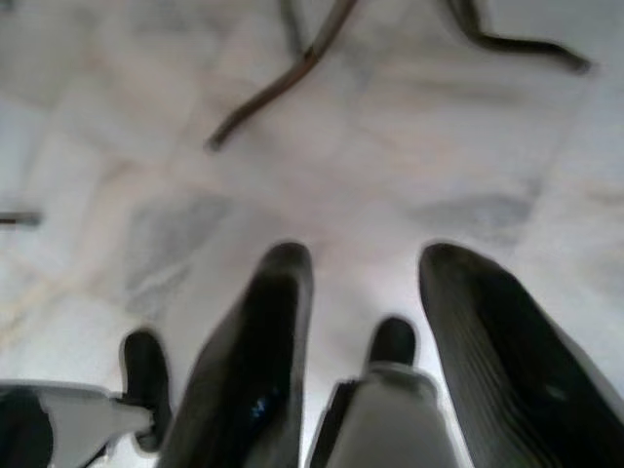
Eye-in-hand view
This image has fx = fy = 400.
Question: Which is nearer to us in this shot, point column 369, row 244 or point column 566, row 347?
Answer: point column 566, row 347

